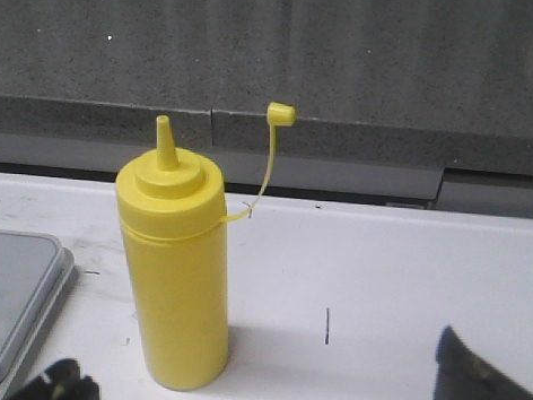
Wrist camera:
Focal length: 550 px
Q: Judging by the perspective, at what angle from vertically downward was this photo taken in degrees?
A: 53
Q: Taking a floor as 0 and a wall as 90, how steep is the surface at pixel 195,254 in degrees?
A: 89
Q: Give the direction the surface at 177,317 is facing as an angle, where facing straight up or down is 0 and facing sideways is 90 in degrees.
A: 88
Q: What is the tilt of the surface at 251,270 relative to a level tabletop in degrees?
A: 0
